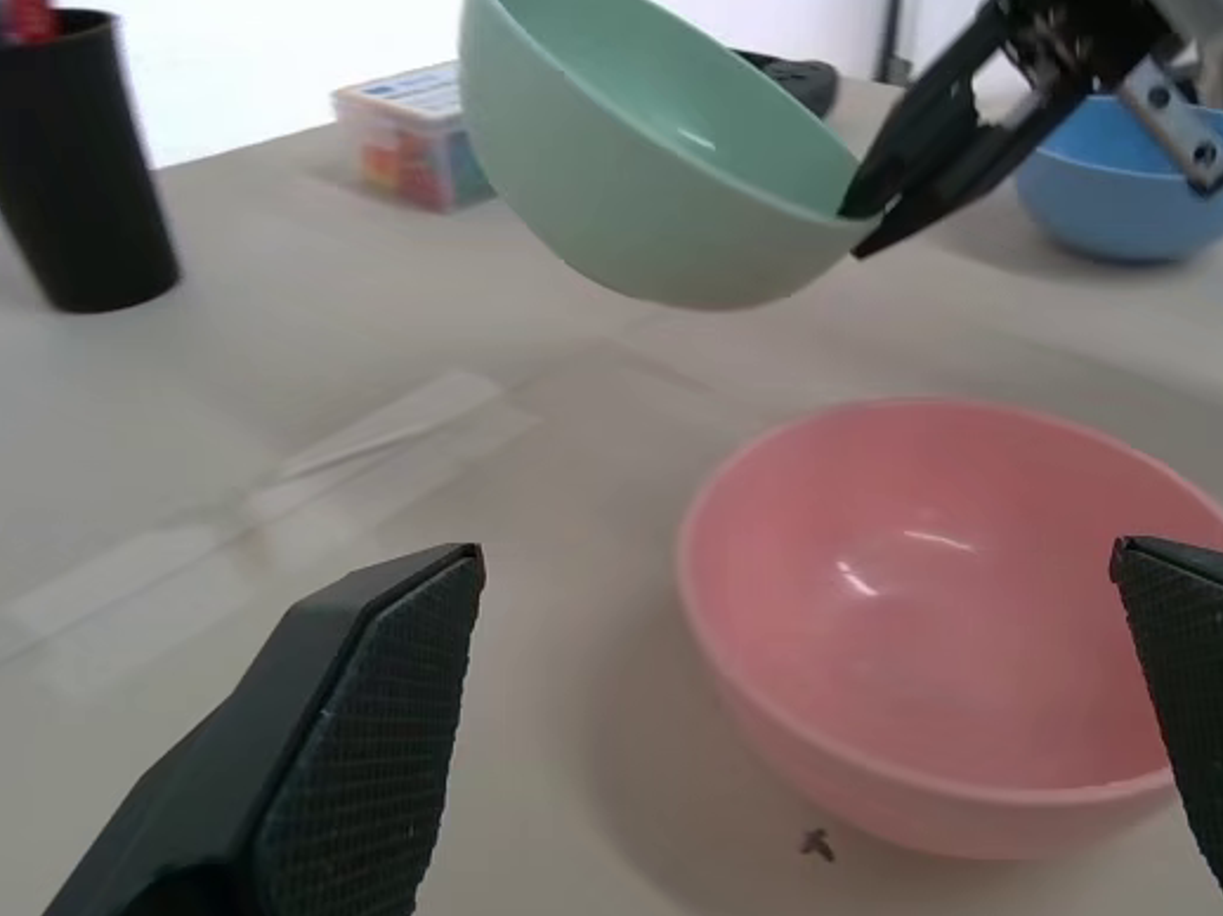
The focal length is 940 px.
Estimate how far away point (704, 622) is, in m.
0.208
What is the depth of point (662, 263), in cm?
26.0
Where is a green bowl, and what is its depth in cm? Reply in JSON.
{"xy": [671, 173], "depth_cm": 23.2}
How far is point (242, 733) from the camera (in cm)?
6.4
